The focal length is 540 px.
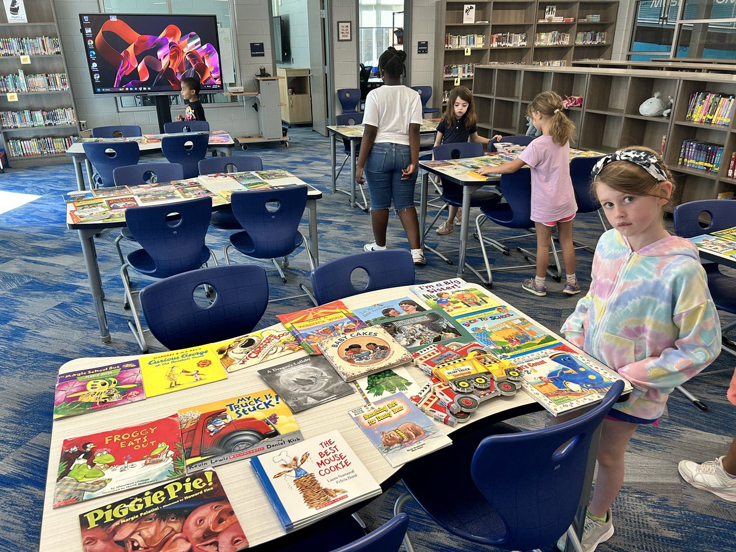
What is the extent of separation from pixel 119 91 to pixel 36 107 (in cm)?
133

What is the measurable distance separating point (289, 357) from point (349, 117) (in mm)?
5418

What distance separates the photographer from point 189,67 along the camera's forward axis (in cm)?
843

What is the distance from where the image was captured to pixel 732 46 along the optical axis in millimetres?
8867

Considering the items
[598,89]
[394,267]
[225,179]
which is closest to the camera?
[394,267]

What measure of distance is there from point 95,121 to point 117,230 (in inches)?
159

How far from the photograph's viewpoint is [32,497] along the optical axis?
7.30 feet

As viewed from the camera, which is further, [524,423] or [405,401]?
[524,423]

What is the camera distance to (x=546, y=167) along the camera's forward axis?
3527 mm

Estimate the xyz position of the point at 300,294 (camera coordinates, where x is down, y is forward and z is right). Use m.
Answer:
(0.14, 3.95, -0.50)

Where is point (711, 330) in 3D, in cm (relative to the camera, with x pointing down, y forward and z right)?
(14, 142, 90)

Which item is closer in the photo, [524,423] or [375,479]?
[375,479]

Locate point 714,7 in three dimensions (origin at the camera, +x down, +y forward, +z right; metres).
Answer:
(-4.45, 8.92, 5.76)

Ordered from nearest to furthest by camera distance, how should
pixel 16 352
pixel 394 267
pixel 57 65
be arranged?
pixel 394 267 < pixel 16 352 < pixel 57 65

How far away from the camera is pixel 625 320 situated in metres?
1.57

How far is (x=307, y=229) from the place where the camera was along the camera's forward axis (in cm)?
540

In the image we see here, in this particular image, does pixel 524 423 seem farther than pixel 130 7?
No

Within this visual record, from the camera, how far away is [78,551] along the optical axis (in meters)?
1.04

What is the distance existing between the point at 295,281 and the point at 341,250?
0.79 meters

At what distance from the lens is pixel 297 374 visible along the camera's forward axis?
1.60 metres

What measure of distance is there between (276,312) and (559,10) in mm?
8900

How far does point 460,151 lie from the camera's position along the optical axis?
184 inches

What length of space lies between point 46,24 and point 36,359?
6.72 metres
